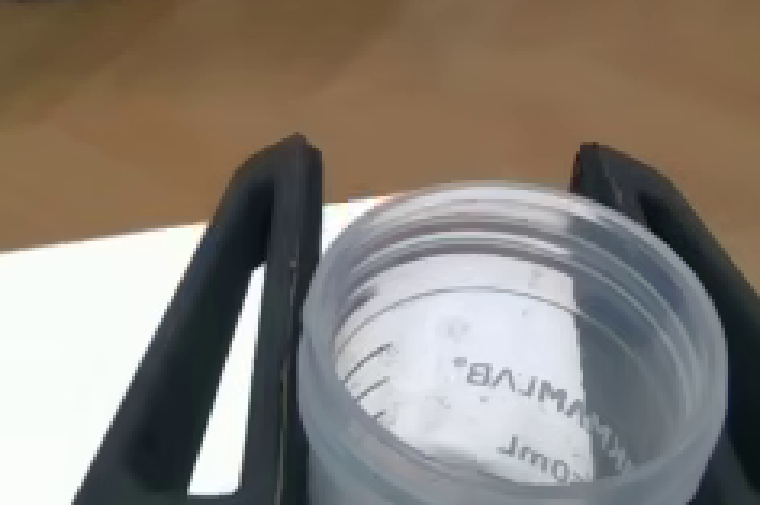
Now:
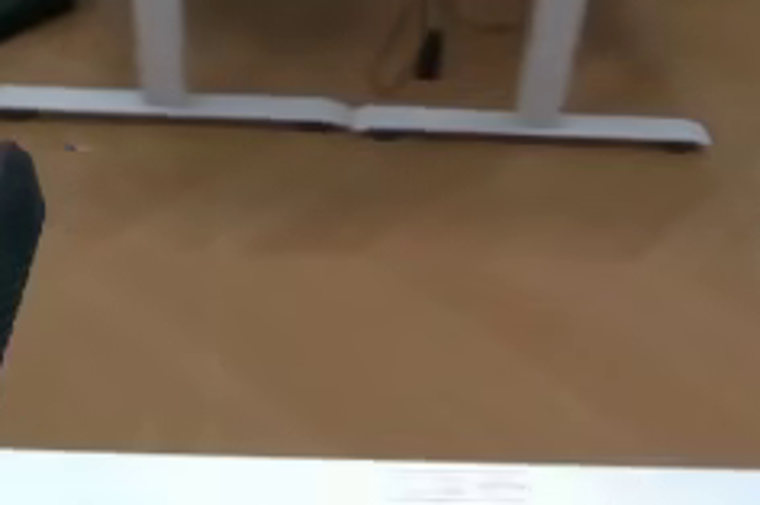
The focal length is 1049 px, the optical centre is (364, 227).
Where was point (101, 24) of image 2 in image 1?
out of view
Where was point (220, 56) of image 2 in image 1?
out of view
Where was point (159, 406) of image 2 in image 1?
out of view
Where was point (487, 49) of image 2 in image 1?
out of view
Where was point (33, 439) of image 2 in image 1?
out of view
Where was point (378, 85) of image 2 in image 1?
out of view
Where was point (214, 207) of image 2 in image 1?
out of view
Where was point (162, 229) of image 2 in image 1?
out of view
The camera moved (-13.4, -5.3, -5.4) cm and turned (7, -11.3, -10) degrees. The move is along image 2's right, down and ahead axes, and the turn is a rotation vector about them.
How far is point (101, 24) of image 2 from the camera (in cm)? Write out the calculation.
In image 1: out of view, so can't triangulate
Depth by eye ≈ 191.4 cm
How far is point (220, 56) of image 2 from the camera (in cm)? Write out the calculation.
In image 1: out of view, so can't triangulate
Depth by eye ≈ 185.8 cm
